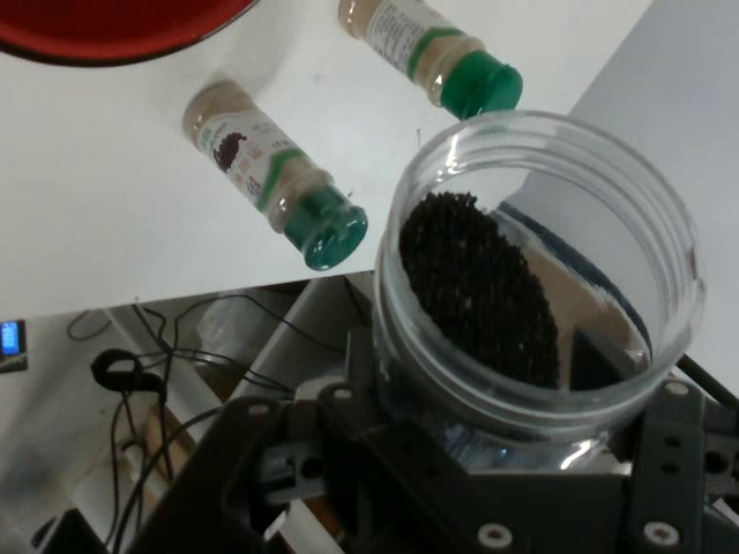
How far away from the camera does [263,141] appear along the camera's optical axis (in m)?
0.332

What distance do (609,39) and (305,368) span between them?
956mm

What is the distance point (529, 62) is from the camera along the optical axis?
0.580 m

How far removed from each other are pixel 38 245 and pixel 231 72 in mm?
126

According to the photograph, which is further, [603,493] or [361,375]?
[361,375]

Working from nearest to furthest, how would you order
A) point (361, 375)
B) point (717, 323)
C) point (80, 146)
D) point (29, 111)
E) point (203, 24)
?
1. point (361, 375)
2. point (203, 24)
3. point (29, 111)
4. point (80, 146)
5. point (717, 323)

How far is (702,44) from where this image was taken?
3.199 ft

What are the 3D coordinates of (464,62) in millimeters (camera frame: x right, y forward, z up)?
(45, 336, 102)

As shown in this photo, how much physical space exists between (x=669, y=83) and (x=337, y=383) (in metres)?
1.006

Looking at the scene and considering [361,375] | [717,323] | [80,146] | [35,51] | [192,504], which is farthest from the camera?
[717,323]

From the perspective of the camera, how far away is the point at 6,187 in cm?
30.4

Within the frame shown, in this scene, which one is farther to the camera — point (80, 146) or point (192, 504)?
point (80, 146)

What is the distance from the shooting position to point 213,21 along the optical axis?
239 mm

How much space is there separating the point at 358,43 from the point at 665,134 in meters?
0.752

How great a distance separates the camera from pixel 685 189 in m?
1.003

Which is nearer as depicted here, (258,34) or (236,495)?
(236,495)

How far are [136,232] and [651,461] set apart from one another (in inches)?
12.77

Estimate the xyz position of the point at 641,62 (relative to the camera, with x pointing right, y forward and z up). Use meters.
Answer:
(0.394, 1.025, 0.311)

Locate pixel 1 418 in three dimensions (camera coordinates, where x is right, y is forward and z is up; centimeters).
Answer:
(-43.5, 83.2, -16.9)

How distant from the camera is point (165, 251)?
41.1 cm

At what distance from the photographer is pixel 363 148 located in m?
0.489

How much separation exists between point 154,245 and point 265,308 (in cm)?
115.3

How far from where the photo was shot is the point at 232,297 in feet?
4.980
